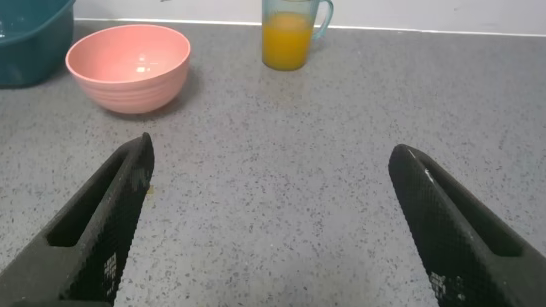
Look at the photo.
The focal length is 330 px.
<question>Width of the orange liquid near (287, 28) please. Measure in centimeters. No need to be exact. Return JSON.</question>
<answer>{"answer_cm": 7}</answer>
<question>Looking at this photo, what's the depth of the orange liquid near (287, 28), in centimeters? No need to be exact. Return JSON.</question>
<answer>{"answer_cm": 46}</answer>
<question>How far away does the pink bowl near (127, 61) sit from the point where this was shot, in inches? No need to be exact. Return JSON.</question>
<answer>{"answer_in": 18}</answer>
